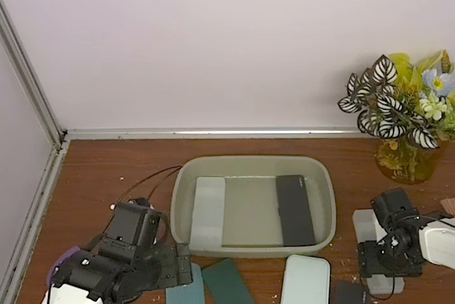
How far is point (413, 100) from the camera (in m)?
0.942
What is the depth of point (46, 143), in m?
1.247
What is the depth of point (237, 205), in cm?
107.8
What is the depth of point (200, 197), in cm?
109.0
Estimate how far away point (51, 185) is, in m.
1.161
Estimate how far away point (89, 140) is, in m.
1.244
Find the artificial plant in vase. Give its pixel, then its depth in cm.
(413, 111), 93.1 cm
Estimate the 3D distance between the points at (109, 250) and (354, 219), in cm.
59.8
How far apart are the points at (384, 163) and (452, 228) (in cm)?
50.0
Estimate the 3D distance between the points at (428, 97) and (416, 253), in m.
0.391
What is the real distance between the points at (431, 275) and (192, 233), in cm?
51.6
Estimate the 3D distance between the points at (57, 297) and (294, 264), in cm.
53.6
